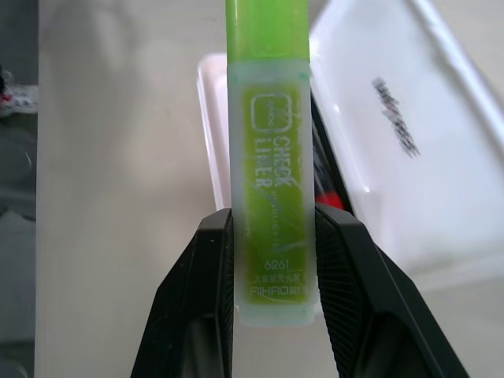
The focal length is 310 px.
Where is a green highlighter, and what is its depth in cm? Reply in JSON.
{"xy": [268, 157], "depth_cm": 8.7}
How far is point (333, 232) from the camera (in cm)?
7.5
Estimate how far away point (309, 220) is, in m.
0.09
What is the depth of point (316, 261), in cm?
8.8
